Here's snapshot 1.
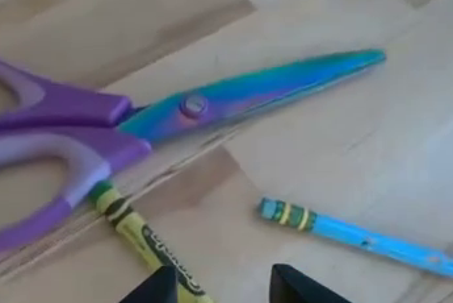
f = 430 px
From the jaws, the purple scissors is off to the left as seen in the photo.
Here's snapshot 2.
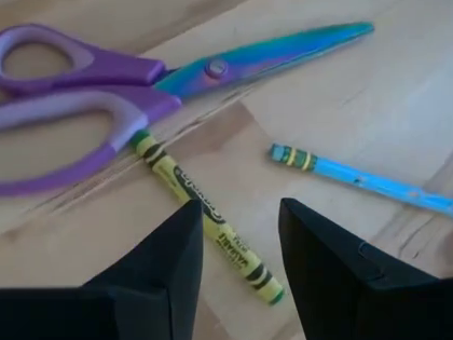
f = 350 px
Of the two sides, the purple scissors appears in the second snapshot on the left.
